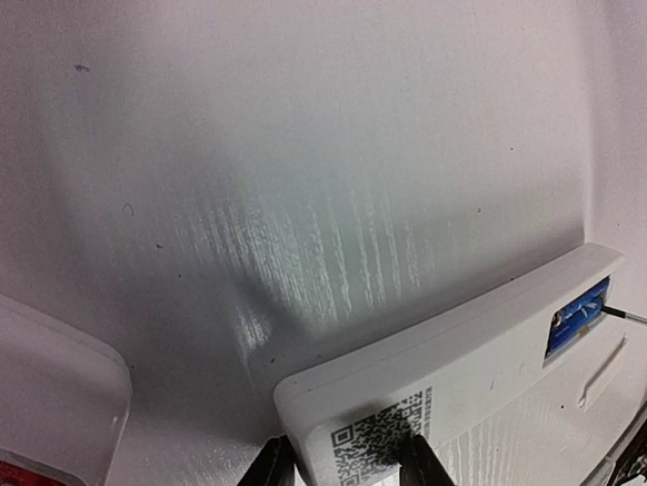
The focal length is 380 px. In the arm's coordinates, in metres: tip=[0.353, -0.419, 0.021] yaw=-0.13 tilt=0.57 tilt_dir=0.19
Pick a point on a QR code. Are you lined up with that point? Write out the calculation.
QR code: pixel (367, 445)
Where the gripper would land: (344, 456)
Error right in the image ≈ 0.001 m
Error up in the image ≈ 0.011 m
Image right, in the arm's axes = (cos(yaw), sin(yaw)) = (cos(-0.13), sin(-0.13)) = (0.992, -0.130)
Image up, in the arm's axes = (-sin(yaw), cos(yaw)) = (0.130, 0.992)
Move = error right × image right + error up × image up = 0.001 × (0.992, -0.130) + 0.011 × (0.130, 0.992) = (0.002, 0.011) m
New position = tip + move = (0.353, -0.419) + (0.002, 0.011) = (0.355, -0.408) m
Length of the move = √(0.002² + 0.011²) = 0.011 m
Lined up (within 0.02 m)? 0.011 < 0.02, so yes
